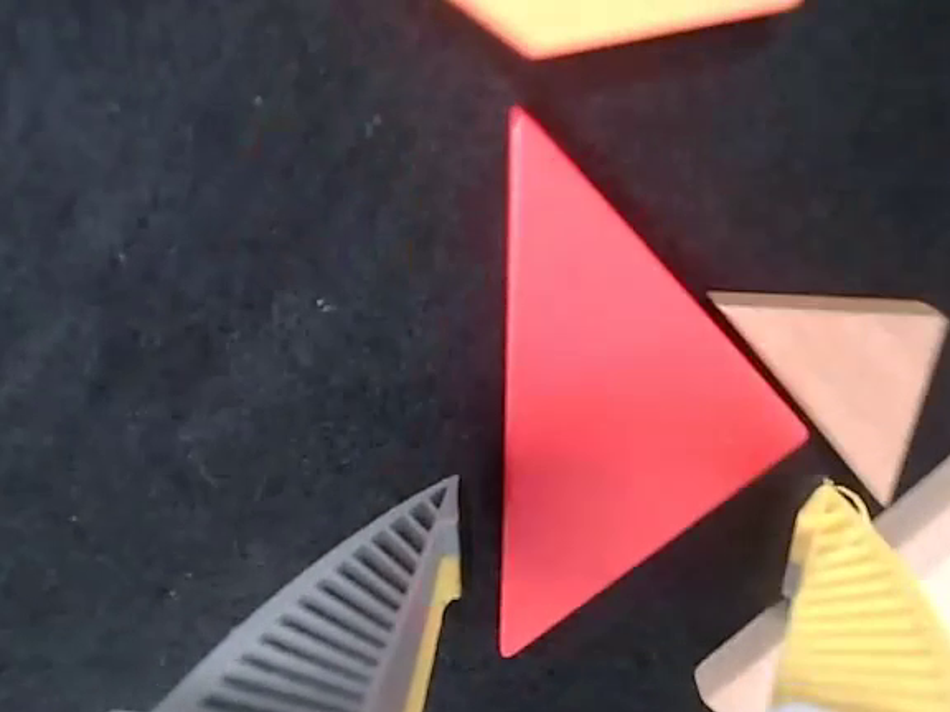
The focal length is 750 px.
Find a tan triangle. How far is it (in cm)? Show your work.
Position in the image: (851, 358)
Endpoints: (797, 400), (916, 302)
Apparent size = √((916 − 797)² + (400 − 302)²) = 154 px
Physical size ≈ 2.3 cm
Depth = focal length × physical size / apparent size = 750 × 2.3 / 154 = 11.2 cm
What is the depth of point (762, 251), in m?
0.114
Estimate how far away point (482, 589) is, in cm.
13.9
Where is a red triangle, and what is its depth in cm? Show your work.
Position in the image: (639, 416)
Endpoints: (507, 382), (769, 387)
Apparent size = √((769 − 507)² + (387 − 382)²) = 262 px
Physical size ≈ 4.2 cm
Depth = focal length × physical size / apparent size = 750 × 4.2 / 262 = 12.0 cm
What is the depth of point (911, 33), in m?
0.103
